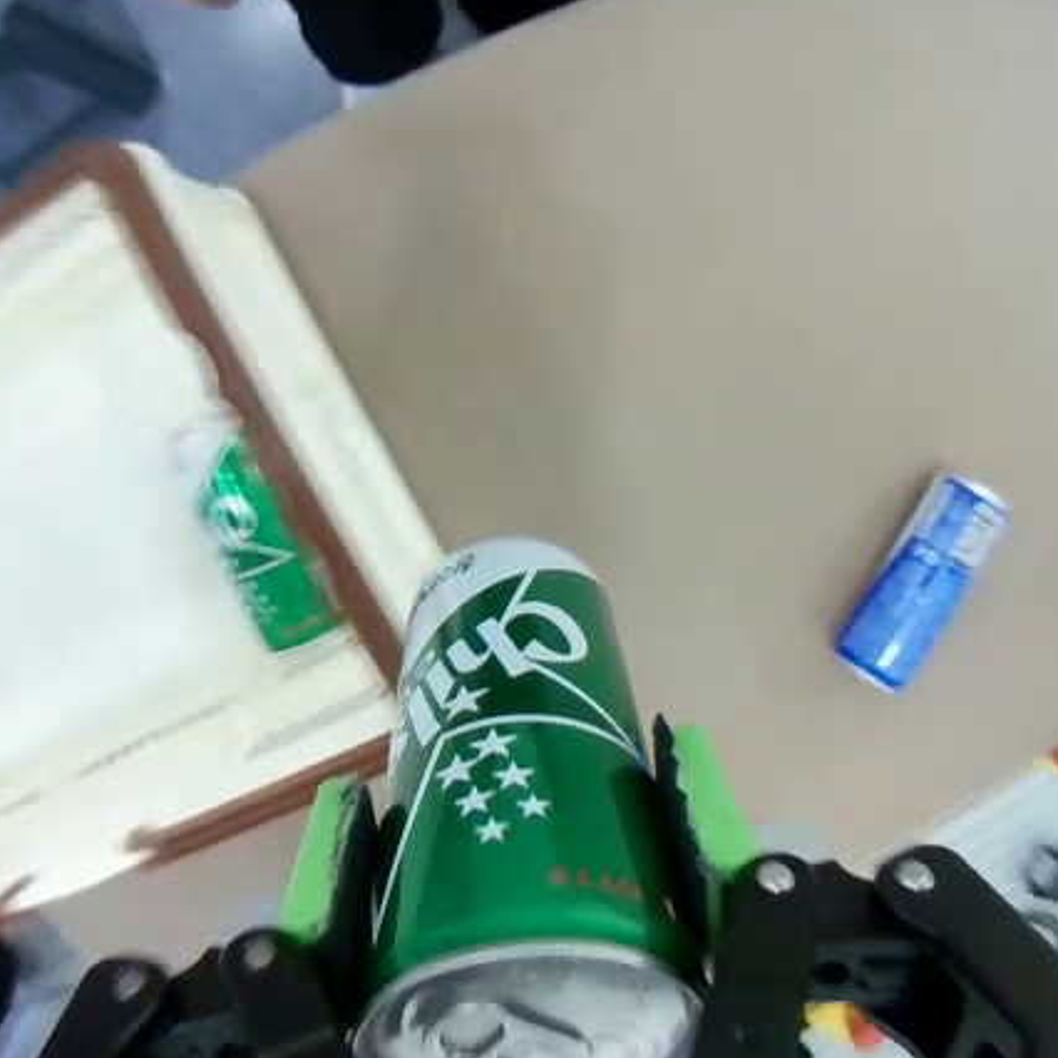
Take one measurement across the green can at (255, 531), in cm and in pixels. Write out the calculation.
Physical size ≈ 13.0 cm
Endpoints: (202, 426), (309, 639)
Size in pixels = sqrt((309 - 202)^2 + (639 - 426)^2) = 238 px
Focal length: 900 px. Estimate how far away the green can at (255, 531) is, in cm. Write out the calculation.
Depth = focal length * physical size / size in pixels = 900 * 13.0 / 238 = 49.2 cm
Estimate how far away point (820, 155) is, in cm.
46.3
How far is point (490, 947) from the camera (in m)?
0.09
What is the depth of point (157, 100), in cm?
122.2
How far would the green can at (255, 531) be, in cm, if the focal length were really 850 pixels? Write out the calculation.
Depth = focal length * physical size / size in pixels = 850 * 13.0 / 238 = 46.4 cm
